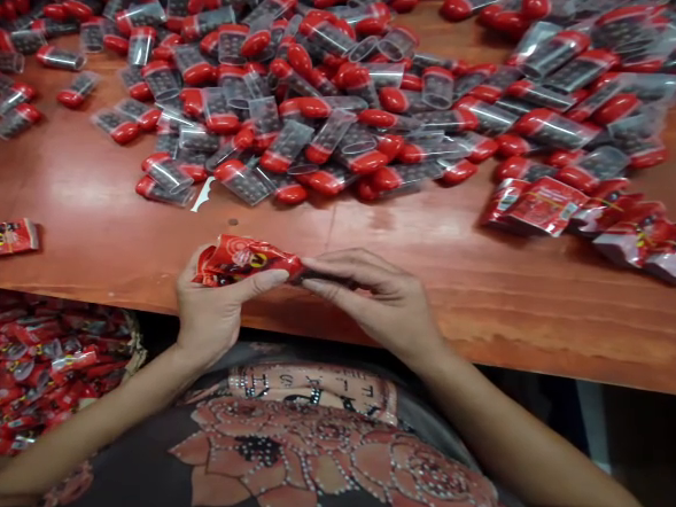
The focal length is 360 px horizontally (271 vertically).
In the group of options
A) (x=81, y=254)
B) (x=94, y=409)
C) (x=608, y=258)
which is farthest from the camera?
(x=608, y=258)

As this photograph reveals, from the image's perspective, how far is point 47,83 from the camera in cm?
41.2

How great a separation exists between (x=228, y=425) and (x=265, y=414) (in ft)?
0.09

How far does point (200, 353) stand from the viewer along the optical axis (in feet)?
0.87

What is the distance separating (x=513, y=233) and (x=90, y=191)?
1.615 feet

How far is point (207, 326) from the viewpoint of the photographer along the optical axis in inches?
10.39

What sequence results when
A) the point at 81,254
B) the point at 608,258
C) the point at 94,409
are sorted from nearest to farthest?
1. the point at 94,409
2. the point at 81,254
3. the point at 608,258

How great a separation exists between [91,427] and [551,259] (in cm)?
48.3

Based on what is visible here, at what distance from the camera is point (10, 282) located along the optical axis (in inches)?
13.59

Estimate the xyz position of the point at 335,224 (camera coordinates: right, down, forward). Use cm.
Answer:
(-0.6, -4.4, 42.5)

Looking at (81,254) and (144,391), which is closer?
(144,391)

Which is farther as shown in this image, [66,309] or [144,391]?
[66,309]

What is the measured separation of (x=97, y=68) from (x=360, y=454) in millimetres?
647

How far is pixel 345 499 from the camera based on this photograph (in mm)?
173

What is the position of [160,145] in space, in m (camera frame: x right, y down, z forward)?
(-0.219, -0.180, 0.409)

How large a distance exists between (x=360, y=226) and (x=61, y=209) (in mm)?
368

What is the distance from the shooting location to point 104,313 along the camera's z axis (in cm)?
53.2

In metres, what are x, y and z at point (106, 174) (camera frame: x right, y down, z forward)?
(-0.294, -0.137, 0.404)

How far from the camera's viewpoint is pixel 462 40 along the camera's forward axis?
1.730 ft

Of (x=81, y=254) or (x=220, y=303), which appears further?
(x=81, y=254)

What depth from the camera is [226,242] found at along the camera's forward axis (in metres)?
0.27

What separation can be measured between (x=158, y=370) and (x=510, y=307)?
0.36 metres

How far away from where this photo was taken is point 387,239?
43.2cm
